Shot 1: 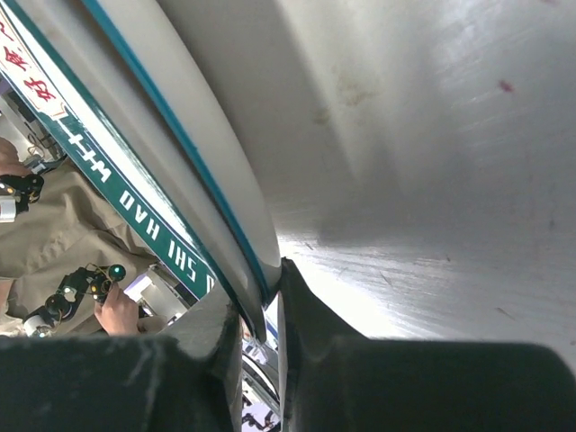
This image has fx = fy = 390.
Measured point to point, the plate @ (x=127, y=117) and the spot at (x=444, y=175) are 6.3 cm apart.
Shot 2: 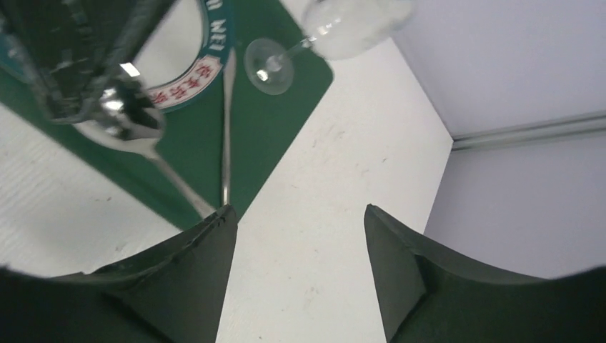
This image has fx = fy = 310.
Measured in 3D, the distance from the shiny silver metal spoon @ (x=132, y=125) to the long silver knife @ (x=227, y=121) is 20.2 cm.
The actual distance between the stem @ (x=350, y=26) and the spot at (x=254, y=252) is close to 25.0 cm.
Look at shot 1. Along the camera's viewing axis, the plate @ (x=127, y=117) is 7.7 cm out.
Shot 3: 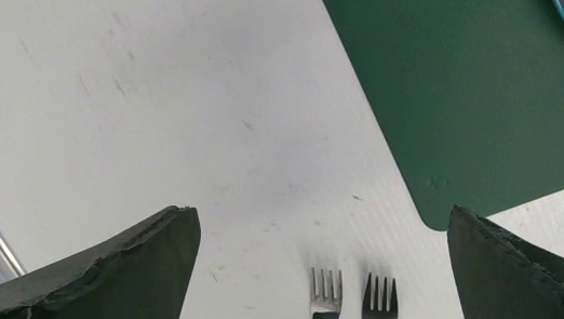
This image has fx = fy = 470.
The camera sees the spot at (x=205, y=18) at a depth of 31.4 cm.
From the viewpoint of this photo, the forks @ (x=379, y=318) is 34.9 cm away.
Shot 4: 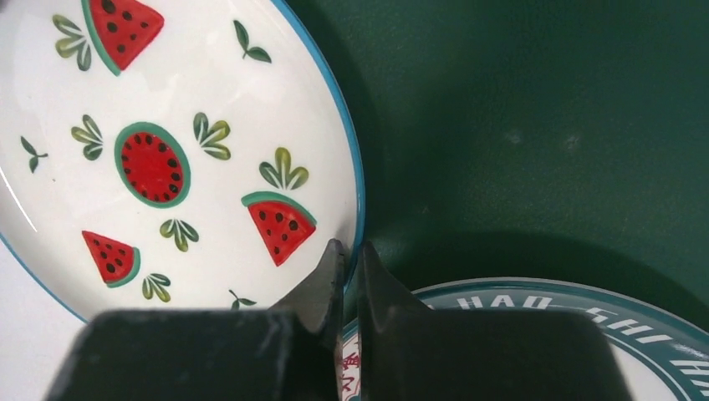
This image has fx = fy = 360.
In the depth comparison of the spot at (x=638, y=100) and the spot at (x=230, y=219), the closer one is the spot at (x=638, y=100).
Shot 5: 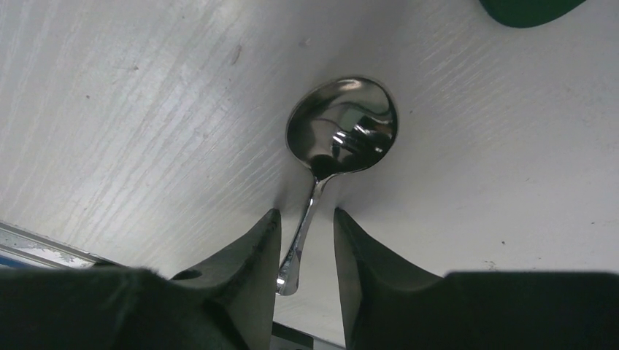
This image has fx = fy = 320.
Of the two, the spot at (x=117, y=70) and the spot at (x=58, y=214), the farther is the spot at (x=58, y=214).
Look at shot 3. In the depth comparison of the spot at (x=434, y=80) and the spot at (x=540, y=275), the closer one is the spot at (x=540, y=275).
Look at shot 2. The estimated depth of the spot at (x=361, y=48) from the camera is 27.0 cm.
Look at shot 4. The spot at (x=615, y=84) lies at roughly 11.9 cm from the camera.
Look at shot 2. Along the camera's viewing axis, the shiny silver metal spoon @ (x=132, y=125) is 13.6 cm out.
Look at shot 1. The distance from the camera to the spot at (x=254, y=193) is 10.2 cm.
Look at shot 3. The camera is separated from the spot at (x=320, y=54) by 30.2 cm.
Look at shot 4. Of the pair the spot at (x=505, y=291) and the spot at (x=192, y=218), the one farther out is the spot at (x=192, y=218).
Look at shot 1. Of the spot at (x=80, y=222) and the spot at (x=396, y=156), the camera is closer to the spot at (x=396, y=156).
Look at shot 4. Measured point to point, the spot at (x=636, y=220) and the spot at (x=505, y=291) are 5.4 cm apart.
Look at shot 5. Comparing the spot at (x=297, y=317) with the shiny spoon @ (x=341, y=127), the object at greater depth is the spot at (x=297, y=317).
